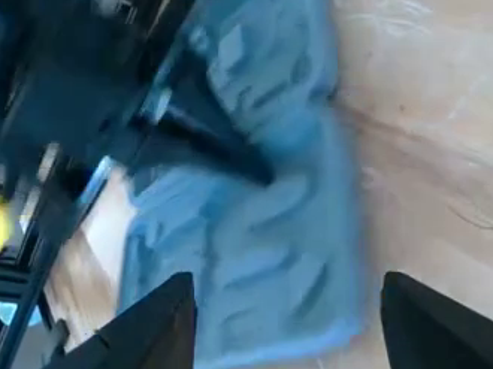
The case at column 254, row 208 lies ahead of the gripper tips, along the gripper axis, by 0.180 metres.
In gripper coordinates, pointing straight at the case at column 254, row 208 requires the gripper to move down.
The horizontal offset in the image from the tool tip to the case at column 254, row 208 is 0.008 metres to the left.
